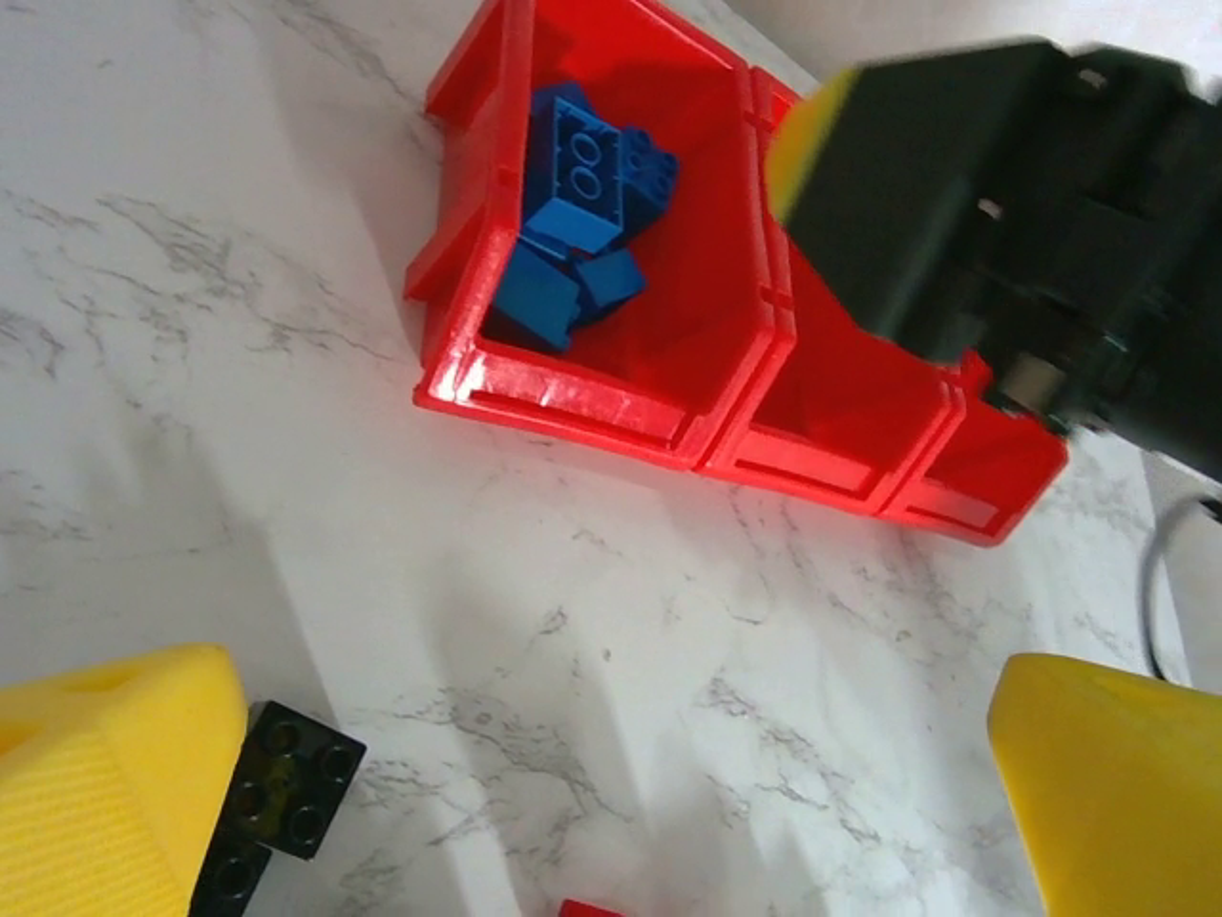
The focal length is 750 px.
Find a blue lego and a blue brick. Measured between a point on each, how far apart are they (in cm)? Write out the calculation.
Blue lego: at (537, 297), depth: about 27.8 cm
Blue brick: at (575, 190), depth: about 27.4 cm
Difference across the image: about 4.1 cm
Depth difference = 27.8 - 27.4 = 0.4 cm
Total distance = sqrt(difference across the image^2 + depth difference^2) = sqrt(4.1^2 + 0.4^2) = 4.1 cm
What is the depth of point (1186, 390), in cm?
14.4
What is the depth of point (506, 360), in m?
0.248
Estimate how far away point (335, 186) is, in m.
0.280
